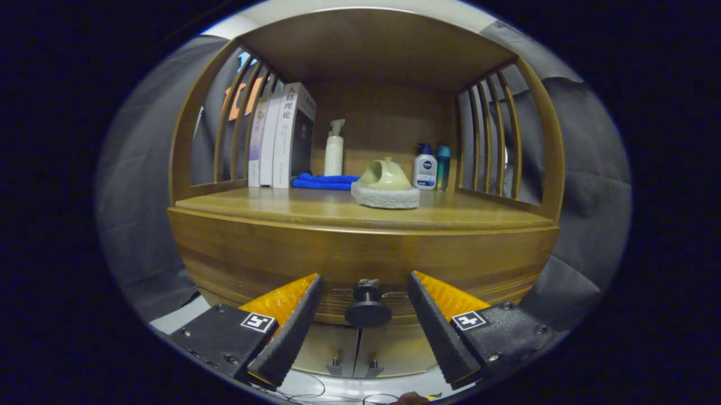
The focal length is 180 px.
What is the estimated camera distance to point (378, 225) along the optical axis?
13.9cm

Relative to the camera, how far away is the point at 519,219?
153 mm

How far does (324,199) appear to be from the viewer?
0.22 m

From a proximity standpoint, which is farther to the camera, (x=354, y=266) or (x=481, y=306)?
(x=354, y=266)

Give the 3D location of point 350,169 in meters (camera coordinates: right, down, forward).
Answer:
(-0.040, -0.114, 0.482)

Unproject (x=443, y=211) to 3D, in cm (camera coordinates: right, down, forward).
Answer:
(8.6, 0.7, 18.7)

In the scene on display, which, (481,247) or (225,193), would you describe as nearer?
(481,247)

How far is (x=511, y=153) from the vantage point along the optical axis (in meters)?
0.25

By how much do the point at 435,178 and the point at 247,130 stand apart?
0.47 meters

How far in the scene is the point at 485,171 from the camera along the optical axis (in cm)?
33.5

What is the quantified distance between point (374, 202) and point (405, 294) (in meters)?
0.11

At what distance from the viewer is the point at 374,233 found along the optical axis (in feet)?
0.44

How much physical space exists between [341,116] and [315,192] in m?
0.30

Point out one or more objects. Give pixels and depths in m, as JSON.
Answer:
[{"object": "blue cloth", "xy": [324, 182], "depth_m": 0.343}, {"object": "white pump bottle", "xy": [334, 149], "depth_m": 0.421}, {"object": "countertop", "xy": [316, 211], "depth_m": 0.156}, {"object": "dark round knob", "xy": [368, 307], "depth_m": 0.101}, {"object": "lotion bottle", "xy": [424, 167], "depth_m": 0.441}]

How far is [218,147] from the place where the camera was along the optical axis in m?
0.22

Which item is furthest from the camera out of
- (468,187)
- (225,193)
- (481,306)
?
(468,187)

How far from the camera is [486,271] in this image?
142mm

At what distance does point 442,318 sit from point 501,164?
0.35 m
